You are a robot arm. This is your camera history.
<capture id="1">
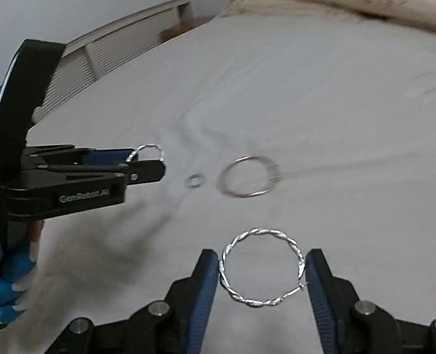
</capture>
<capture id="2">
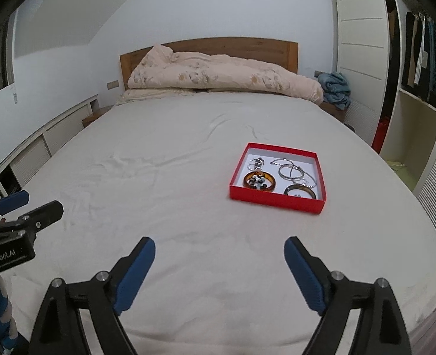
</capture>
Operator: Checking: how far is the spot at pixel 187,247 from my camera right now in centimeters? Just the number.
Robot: 29.8
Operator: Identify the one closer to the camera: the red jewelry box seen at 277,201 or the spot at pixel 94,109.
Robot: red jewelry box seen at 277,201
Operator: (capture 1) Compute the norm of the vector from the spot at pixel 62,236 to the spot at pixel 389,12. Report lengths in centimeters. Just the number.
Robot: 126.9
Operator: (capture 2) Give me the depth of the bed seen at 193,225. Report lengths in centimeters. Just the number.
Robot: 33.6
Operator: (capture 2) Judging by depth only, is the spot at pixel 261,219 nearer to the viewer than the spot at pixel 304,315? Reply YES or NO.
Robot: NO
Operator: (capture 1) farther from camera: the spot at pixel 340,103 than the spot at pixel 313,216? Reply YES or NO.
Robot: YES
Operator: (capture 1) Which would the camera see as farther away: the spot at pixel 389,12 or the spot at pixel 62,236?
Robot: spot at pixel 389,12
